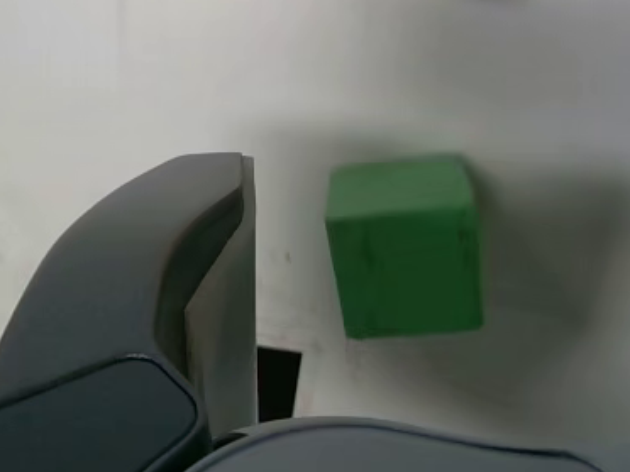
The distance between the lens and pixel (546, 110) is 19.8 cm.
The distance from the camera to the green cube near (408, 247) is 17.1 cm.
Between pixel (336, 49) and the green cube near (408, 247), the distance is 6.4 cm.
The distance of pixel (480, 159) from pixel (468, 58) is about 3.1 cm.
